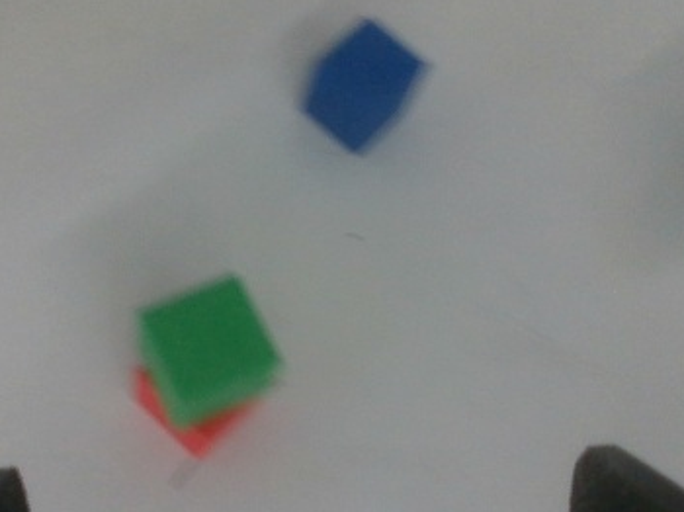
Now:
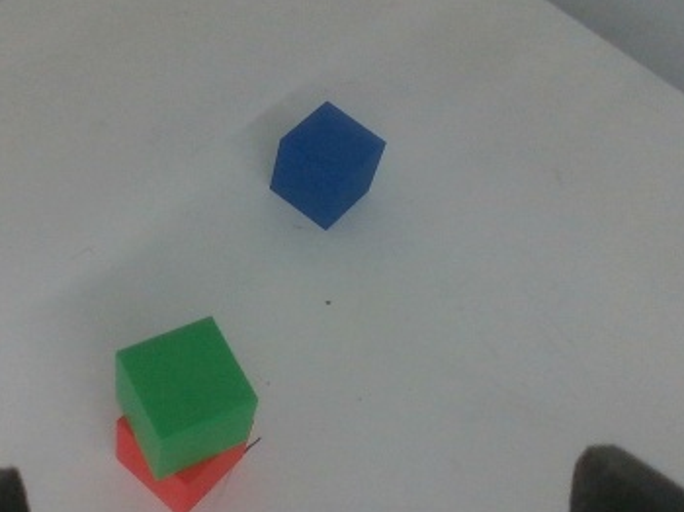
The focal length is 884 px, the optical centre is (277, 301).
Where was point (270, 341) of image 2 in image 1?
[291, 275]
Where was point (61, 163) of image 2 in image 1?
[72, 75]
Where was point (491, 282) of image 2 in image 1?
[522, 213]
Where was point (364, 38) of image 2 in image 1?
out of view
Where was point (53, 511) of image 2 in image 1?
[73, 451]
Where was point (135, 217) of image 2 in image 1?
[151, 138]
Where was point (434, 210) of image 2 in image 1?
[465, 131]
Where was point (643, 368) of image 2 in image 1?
[674, 307]
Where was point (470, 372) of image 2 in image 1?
[495, 310]
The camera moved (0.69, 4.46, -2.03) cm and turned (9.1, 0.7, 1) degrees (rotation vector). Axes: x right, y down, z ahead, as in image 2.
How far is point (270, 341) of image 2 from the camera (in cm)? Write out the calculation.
Same point in image 1: (291, 275)
Lens distortion: small
With the camera's turn undone = (291, 275) rotated by (-9.1, -0.7, -1) degrees = (281, 416)
Shift in y = 416 - 341 = 75 px
Pixels from centre = 416 - 301 = 115 px
Depth = (focal length * move down - pixels from centre * move ahead) / shift = (884 * 4.46 - 115 * (-2.03)) / 75 = (3942.64 - (-233.45)) / 75 = 4176.09 / 75 = 55.7 cm
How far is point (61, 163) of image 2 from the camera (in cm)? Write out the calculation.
Same point in image 1: (72, 75)
Lens distortion: small
With the camera's turn undone = (72, 75) rotated by (-9.1, -0.7, -1) degrees = (64, 223)
Shift in y = 223 - 163 = 60 px
Pixels from centre = 223 - 301 = -78 px
Depth = (focal length * move down - pixels from centre * move ahead) / shift = (884 * 4.46 - (-78) * (-2.03)) / 60 = (3942.64 - 158.34) / 60 = 3784.3 / 60 = 63.1 cm
